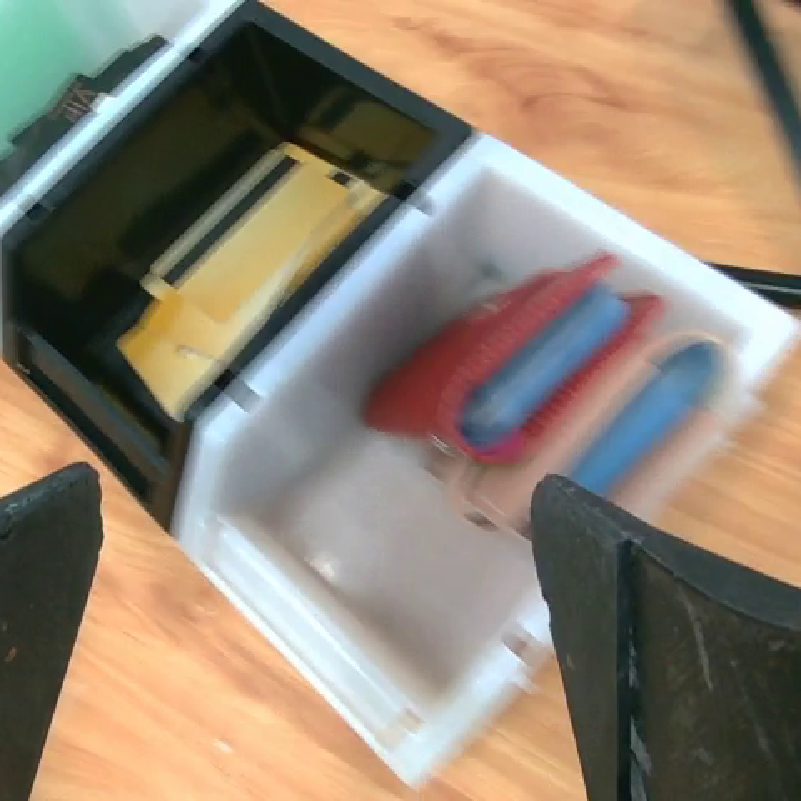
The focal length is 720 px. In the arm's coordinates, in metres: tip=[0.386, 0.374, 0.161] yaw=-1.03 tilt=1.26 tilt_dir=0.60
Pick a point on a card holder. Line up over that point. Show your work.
Card holder: pixel (603, 449)
Where the gripper would land: (398, 574)
Gap right in the picture ≈ 0.067 m
Gap up in the picture ≈ 0.020 m
Picture right, in the arm's axes = (cos(yaw), sin(yaw)) = (cos(-1.03), sin(-1.03)) = (0.515, -0.857)
Picture up, in the arm's axes = (-sin(yaw), cos(yaw)) = (0.857, 0.515)
Move = gap right * picture right + gap up * picture up = 0.067 * (0.515, -0.857) + 0.020 * (0.857, 0.515) = (0.052, -0.047) m
Target = tip + move = (0.386, 0.374) + (0.052, -0.047) = (0.438, 0.327) m
Length of the move = sqrt(0.052^2 + (-0.047)^2) = 0.070 m
Lined up to begin with (within 0.02 m)? 0.070 >= 0.02, so no
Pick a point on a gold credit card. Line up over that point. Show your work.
Gold credit card: pixel (254, 246)
Where the gripper would land: (398, 574)
Gap right in the picture ≈ -0.060 m
Gap up in the picture ≈ 0.147 m
Picture right, in the arm's axes = (cos(yaw), sin(yaw)) = (cos(-1.03), sin(-1.03)) = (0.515, -0.857)
Picture up, in the arm's axes = (-sin(yaw), cos(yaw)) = (0.857, 0.515)
Move = gap right * picture right + gap up * picture up = -0.060 * (0.515, -0.857) + 0.147 * (0.857, 0.515) = (0.095, 0.127) m
Target = tip + move = (0.386, 0.374) + (0.095, 0.127) = (0.481, 0.501) m
Length of the move = sqrt(0.095^2 + 0.127^2) = 0.159 m
Lined up to begin with (within 0.02 m)? 0.159 >= 0.02, so no
